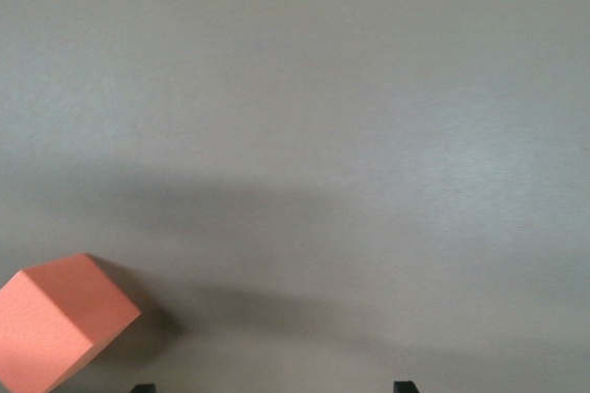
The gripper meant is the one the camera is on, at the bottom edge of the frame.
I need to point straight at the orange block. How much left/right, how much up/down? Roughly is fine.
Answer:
Correction is 13 cm to the left and 1 cm up.
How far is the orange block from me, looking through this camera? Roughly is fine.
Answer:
That's 22 cm.
